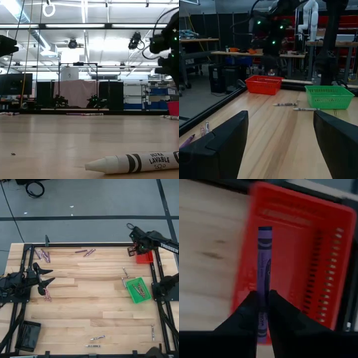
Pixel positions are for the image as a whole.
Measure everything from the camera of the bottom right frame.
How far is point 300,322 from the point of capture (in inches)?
2.56

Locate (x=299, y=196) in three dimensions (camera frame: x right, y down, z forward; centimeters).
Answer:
(3.0, -7.1, 16.5)

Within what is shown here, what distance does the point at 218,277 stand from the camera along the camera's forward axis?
197 millimetres

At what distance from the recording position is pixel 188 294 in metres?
0.186

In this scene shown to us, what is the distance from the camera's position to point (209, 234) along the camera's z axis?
191 mm

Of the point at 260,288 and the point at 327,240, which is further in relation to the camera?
the point at 327,240

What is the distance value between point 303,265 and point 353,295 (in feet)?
0.256

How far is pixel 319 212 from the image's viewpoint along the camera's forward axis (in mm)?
194

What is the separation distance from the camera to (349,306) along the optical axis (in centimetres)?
22.9

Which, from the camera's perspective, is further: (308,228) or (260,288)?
(308,228)

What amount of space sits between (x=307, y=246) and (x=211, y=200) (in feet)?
0.452

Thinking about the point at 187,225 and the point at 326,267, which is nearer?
the point at 187,225

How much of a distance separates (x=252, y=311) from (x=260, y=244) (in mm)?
37

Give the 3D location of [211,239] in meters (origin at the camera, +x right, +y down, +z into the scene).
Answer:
(-0.070, -0.035, 0.192)

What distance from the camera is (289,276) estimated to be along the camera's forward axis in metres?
0.223

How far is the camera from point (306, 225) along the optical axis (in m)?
0.225

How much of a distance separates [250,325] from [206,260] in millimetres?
151
